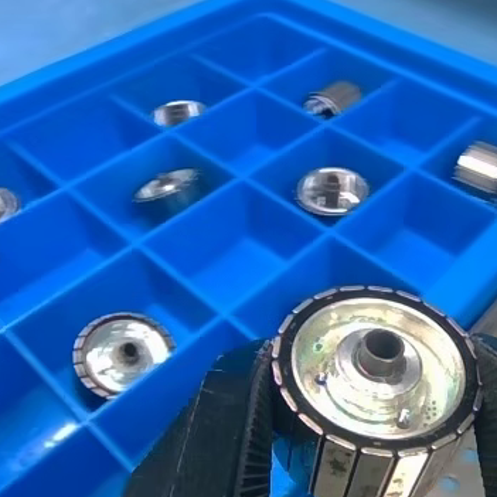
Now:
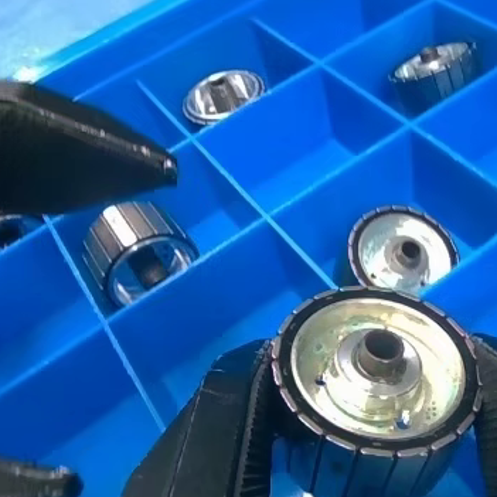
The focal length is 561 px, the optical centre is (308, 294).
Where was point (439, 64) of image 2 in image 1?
[175, 186]
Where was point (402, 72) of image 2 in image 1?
[142, 194]
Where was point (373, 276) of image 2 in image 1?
[100, 374]
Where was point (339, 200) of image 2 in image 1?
[76, 308]
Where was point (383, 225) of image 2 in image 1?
[109, 330]
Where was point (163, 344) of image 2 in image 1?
out of view
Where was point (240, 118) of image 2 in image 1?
out of view
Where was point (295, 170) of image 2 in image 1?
[51, 276]
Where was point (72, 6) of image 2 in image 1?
out of view
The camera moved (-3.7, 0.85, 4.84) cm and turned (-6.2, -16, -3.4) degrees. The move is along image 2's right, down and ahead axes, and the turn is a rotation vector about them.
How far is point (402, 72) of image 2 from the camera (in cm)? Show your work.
Match in image 1: (142, 194)
Lens distortion: small
With the camera's turn undone = (142, 194) rotated by (6.2, 16, 3.4) degrees = (309, 130)
Parallax in x = 309 − 402 = -93 px
Pixels from centre = 309 − 308 = 1 px
Depth = (focal length × move right − pixels from centre × move ahead) / parallax = (561 × (-3.7) − 1 × 4.84) / (-93) = (-2075.7 − 4.84) / (-93) = -2080.54 / (-93) = 22.4 cm
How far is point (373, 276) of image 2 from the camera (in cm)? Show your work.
Match in image 1: (100, 374)
Lens distortion: small
With the camera's turn undone = (100, 374) rotated by (6.2, 16, 3.4) degrees = (264, 302)
Parallax in x = 264 − 373 = -109 px
Pixels from centre = 264 − 308 = -44 px
Depth = (focal length × move right − pixels from centre × move ahead) / parallax = (561 × (-3.7) − (-44) × 4.84) / (-109) = (-2075.7 − (-212.96)) / (-109) = -1862.74 / (-109) = 17.1 cm
